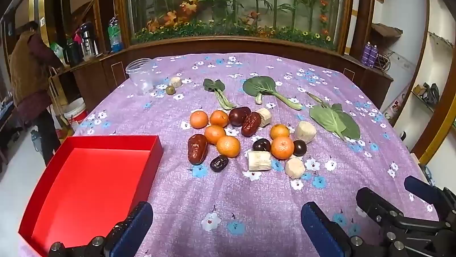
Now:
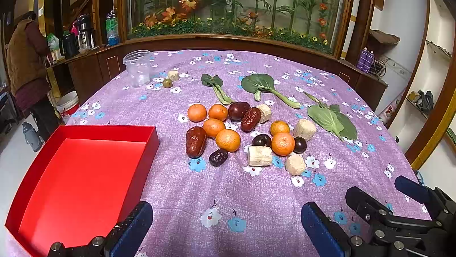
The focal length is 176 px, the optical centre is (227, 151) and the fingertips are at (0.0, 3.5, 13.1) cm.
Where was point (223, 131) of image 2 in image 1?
[223, 138]
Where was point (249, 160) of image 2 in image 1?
[248, 165]
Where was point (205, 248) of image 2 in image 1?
[205, 250]
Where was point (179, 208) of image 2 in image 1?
[181, 213]
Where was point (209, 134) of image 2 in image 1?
[210, 141]
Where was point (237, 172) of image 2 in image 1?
[237, 177]
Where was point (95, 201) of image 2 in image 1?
[103, 207]
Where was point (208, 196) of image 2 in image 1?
[209, 201]
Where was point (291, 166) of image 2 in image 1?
[290, 169]
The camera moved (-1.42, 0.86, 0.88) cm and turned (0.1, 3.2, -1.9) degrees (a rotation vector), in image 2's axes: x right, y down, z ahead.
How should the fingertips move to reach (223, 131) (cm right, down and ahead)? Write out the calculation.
Match in image 1: (223, 138)
Lens distortion: small
Without the rotation = (223, 138) rotated by (-0.1, -3.2, 1.9) degrees = (214, 138)
Disparity in x = 214 - 223 = -9 px, too small to triangulate
Depth ≈ 24.9 cm
Right of the camera = (x - centre x) × depth / focal length = (223 - 227) × 24.9 / 176 = -0.6 cm
Down from the camera = (y - centre y) × depth / focal length = (131 - 151) × 24.9 / 176 = -2.8 cm
Offset = (right, down, depth) - fingertips = (-0.6, -2.8, 24.9) - (0.0, 3.5, 13.1) = (-0.6, -6.3, 11.8) cm
Between the fingers? no
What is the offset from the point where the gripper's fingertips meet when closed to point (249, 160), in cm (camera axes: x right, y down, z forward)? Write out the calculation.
Match in image 1: (248, 165)
Lens distortion: small
Without the rotation = (248, 165) rotated by (-0.1, -3.2, 1.9) degrees = (238, 166)
Disparity in x = 238 - 249 = -11 px
Pixels from centre = 238 - 227 = 11 px
Depth = (focal length × move right - pixels from centre × move ahead) / disparity = (176 × (-1.42) - 11 × 0.88) / (-11) = (-249.92 - 9.68) / (-11) = -259.6 / (-11) = 23.6 cm
Right of the camera = (x - centre x) × depth / focal length = (249 - 227) × 23.6 / 176 = 3.0 cm
Down from the camera = (y - centre y) × depth / focal length = (160 - 151) × 23.6 / 176 = 1.2 cm
Offset = (right, down, depth) - fingertips = (3.0, 1.2, 23.6) - (0.0, 3.5, 13.1) = (3.0, -2.3, 10.5) cm
Between the fingers? no
